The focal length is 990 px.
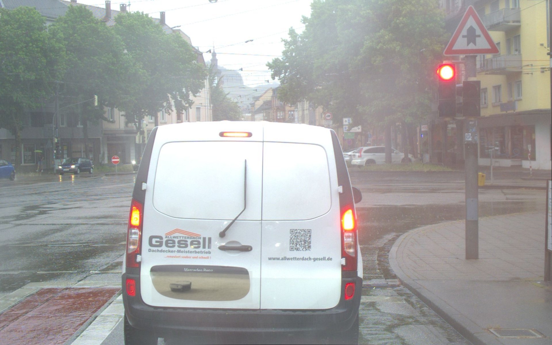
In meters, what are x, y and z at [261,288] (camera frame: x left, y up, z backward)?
(0.09, -0.82, -6.82)

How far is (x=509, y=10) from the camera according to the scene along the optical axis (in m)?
11.7

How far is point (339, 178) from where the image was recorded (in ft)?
22.7

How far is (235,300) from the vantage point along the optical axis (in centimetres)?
681

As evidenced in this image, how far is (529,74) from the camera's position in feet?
38.4

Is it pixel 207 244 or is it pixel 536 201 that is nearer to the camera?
pixel 207 244

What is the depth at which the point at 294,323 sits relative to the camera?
6.76 meters

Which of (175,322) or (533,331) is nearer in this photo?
(175,322)

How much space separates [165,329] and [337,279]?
124 centimetres

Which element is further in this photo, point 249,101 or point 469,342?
point 469,342

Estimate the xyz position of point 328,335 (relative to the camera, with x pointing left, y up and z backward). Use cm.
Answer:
(-37, -112, -666)

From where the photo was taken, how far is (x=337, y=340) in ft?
24.2

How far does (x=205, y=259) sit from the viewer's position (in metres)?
6.86

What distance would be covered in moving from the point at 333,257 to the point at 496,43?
8672 millimetres

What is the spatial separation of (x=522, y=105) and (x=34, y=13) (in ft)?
237

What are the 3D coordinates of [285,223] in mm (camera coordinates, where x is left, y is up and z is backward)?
(-76, -377, -6850)

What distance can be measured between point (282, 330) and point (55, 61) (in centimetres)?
7513

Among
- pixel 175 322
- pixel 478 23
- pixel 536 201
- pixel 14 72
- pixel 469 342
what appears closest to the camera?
pixel 175 322

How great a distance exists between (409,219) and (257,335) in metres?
1.33

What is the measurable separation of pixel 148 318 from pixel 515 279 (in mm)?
6828

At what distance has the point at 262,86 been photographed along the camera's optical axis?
6.88 meters

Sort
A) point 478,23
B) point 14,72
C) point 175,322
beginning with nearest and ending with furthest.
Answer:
point 175,322 < point 478,23 < point 14,72

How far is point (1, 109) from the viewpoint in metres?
77.9
